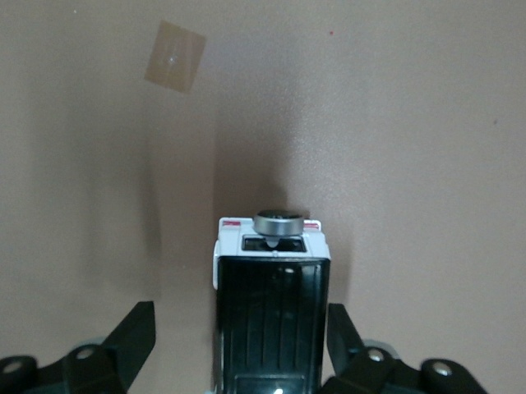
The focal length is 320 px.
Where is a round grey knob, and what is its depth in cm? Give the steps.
Location: (271, 222)
Opposite edges: (254, 223), (302, 223)
Size in the image = 302 − 254 = 48 px
Real size ≈ 2.0 cm
Depth = focal length × real size ÷ size in the image = 320 × 2.0 ÷ 48 = 13.3 cm
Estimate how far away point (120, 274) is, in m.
0.17
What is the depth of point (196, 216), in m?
0.17
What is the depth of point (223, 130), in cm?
16.4
